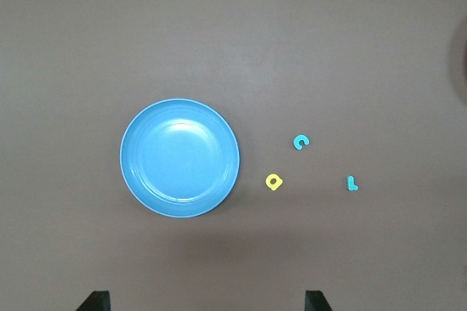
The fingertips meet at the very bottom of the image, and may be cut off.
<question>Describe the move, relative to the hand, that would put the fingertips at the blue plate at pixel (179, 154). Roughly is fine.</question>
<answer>76 mm to the left, then 59 mm up, then 401 mm forward</answer>
